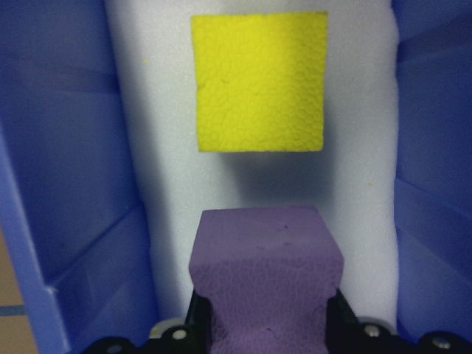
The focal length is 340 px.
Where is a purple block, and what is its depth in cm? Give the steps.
Pixel: (266, 265)
Endpoints: (192, 280), (339, 280)
Apparent size = 339 - 192 = 147 px
Physical size ≈ 5.6 cm
Distance from the camera = focal length · physical size / apparent size = 340 · 5.6 / 147 = 13.0 cm
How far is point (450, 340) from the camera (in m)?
0.103
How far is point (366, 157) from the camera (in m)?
0.222
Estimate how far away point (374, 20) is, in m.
0.204
